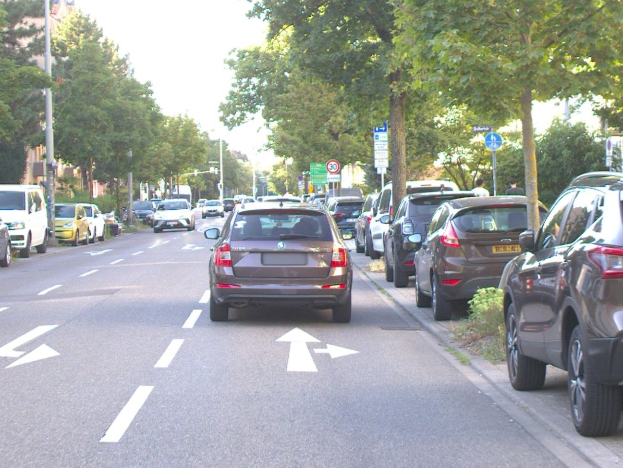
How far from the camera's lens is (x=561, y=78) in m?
16.3

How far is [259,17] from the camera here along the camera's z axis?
3589 centimetres

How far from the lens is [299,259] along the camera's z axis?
18889mm

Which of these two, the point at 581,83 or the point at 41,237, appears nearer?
the point at 581,83

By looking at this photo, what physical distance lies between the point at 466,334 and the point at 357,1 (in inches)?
581

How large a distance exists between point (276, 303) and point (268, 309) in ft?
3.23

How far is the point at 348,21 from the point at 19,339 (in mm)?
16028

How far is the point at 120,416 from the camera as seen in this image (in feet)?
37.0

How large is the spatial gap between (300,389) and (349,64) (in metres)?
21.5

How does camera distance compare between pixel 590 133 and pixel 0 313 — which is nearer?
pixel 0 313

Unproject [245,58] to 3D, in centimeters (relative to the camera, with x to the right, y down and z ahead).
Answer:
(-315, -831, 7852)

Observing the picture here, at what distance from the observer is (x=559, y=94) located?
1666 centimetres

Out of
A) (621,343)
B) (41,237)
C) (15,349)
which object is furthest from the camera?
(41,237)

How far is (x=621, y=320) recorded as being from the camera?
31.2 ft

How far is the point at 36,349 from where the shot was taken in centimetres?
1597

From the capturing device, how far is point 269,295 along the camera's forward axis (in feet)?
61.7

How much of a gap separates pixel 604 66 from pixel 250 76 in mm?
61443

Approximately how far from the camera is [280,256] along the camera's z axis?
61.8 feet

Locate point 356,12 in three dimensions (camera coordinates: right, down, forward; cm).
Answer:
(88, -434, 3249)

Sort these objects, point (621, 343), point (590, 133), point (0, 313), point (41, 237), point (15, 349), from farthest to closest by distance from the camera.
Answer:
point (590, 133)
point (41, 237)
point (0, 313)
point (15, 349)
point (621, 343)

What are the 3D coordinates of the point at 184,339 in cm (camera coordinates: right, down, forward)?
(-135, 111, 1746)

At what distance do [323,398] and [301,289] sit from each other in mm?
6345

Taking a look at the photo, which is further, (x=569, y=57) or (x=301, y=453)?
(x=569, y=57)
